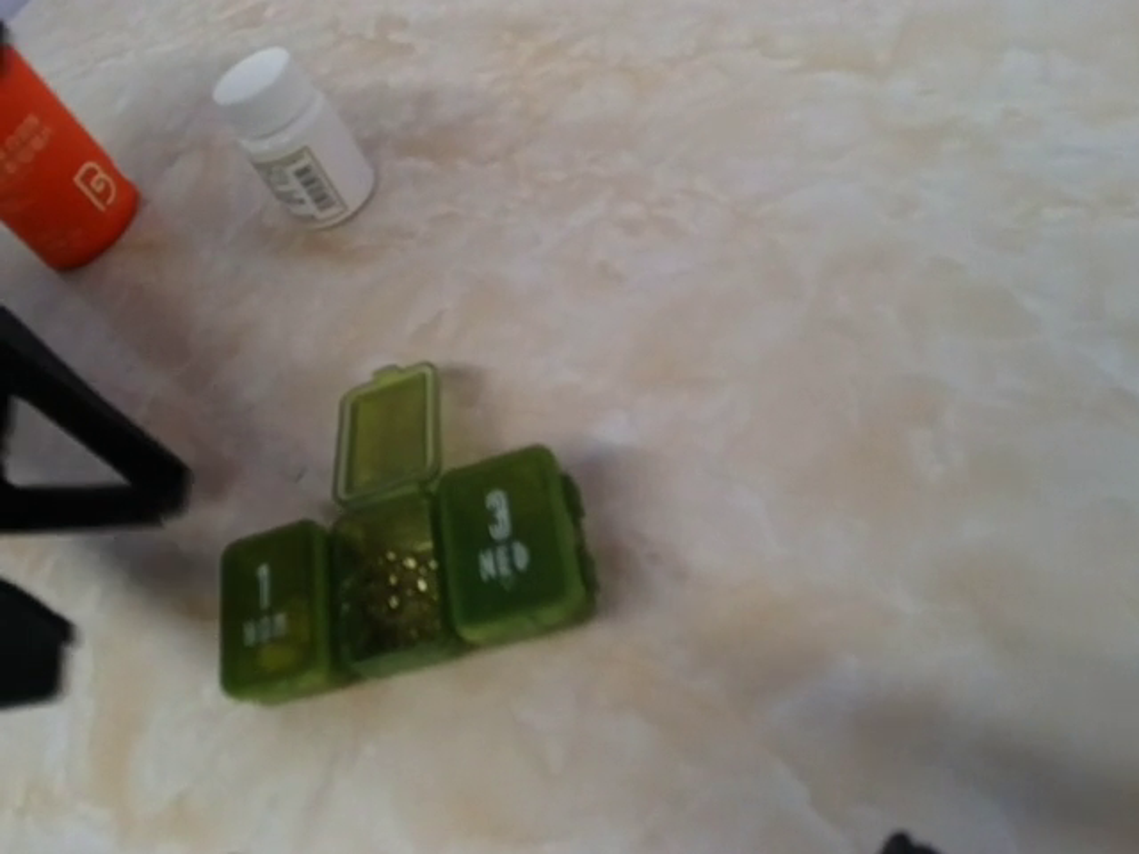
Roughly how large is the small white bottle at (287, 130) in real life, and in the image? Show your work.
Physical span ~ 6.4 cm
Endpoints: (240, 61), (348, 217)
Apparent span = sqrt((348 - 240)**2 + (217 - 61)**2) = 190 px
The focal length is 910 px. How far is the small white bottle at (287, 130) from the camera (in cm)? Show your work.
Distance = focal length * physical span / apparent span = 910 * 6.4 / 190 = 30.7 cm
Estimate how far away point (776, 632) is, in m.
0.188
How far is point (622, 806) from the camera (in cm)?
17.8
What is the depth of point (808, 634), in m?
0.185
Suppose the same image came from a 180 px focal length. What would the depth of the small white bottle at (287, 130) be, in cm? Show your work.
Distance = focal length * physical span / apparent span = 180 * 6.4 / 190 = 6.1 cm
